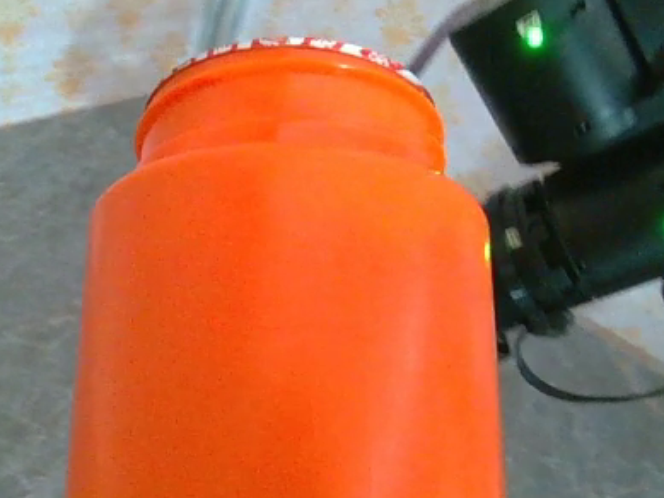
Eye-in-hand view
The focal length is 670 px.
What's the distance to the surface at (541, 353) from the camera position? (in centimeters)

59.2

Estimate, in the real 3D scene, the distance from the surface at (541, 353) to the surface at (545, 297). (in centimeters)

34.5

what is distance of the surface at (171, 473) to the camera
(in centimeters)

6.0

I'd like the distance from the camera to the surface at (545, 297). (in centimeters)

26.9

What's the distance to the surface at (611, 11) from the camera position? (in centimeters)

23.1

